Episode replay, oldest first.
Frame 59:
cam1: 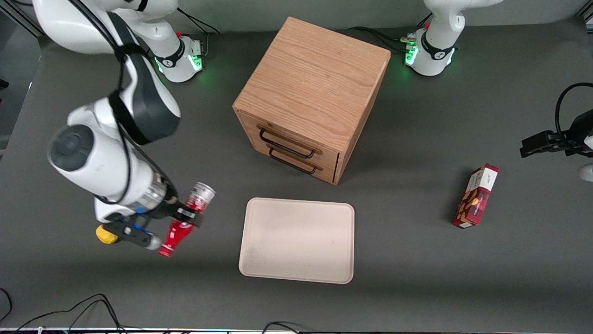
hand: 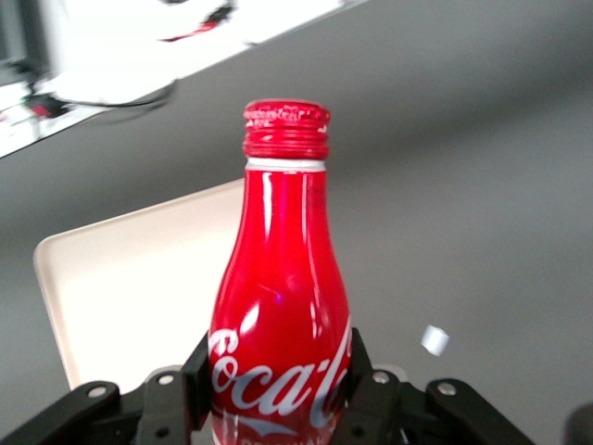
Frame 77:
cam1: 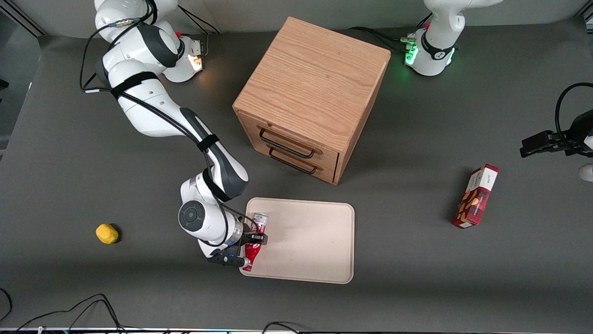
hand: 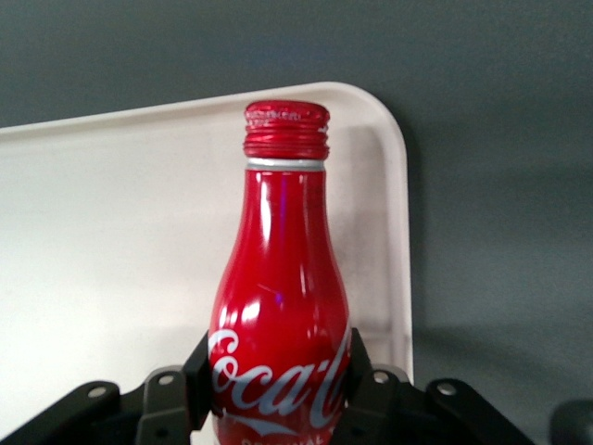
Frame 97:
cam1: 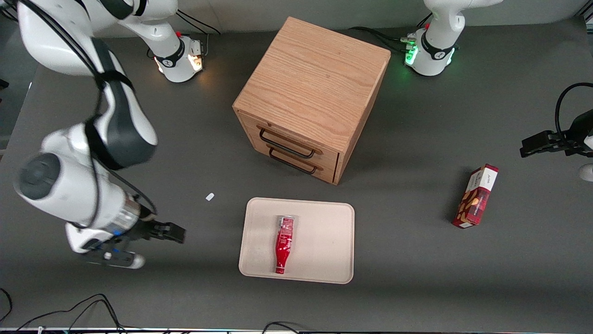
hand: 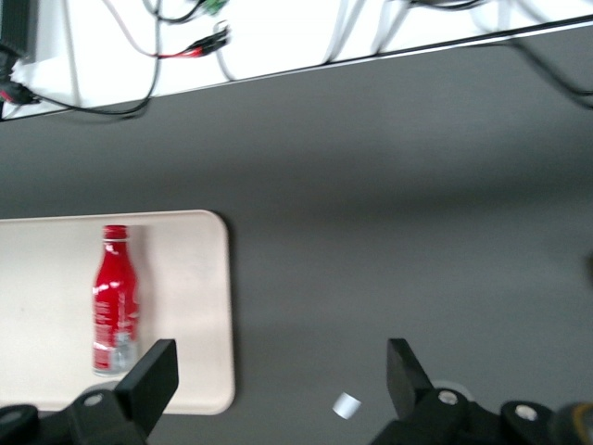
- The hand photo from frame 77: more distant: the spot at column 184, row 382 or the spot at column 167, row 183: The spot at column 167, row 183
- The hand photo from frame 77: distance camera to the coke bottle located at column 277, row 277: 0.113 m
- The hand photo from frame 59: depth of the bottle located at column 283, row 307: 0.111 m
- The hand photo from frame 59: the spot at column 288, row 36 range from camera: 0.452 m
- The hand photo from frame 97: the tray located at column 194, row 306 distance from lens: 0.470 m
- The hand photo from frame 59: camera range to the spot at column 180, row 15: 0.475 m
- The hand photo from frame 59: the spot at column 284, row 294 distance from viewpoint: 0.112 m
